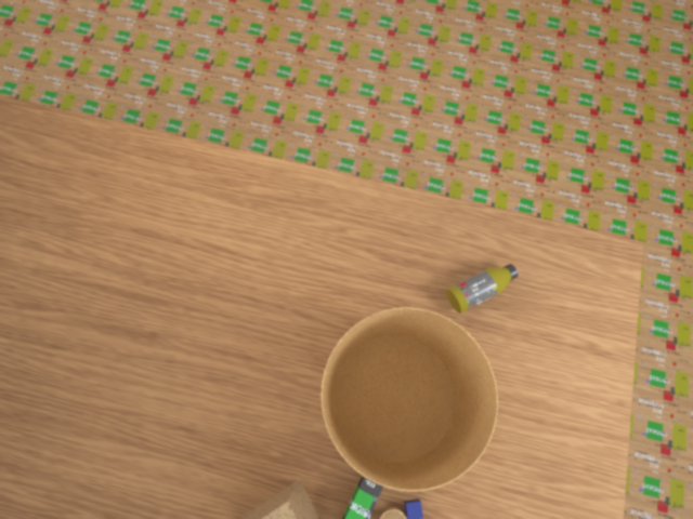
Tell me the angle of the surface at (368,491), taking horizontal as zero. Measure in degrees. 0
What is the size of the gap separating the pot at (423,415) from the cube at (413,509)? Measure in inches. 2.2
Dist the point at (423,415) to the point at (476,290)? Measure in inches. 9.8
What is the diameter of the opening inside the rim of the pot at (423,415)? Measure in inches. 9.6
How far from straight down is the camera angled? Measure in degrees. 17
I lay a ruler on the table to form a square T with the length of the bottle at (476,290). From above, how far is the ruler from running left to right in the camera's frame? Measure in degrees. 61
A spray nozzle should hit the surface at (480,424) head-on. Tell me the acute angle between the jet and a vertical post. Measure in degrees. 88
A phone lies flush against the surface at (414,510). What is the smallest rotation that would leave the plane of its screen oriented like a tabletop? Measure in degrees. 0
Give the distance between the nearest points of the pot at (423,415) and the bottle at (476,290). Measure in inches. 3.2
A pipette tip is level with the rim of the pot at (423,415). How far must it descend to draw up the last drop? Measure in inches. 8.6
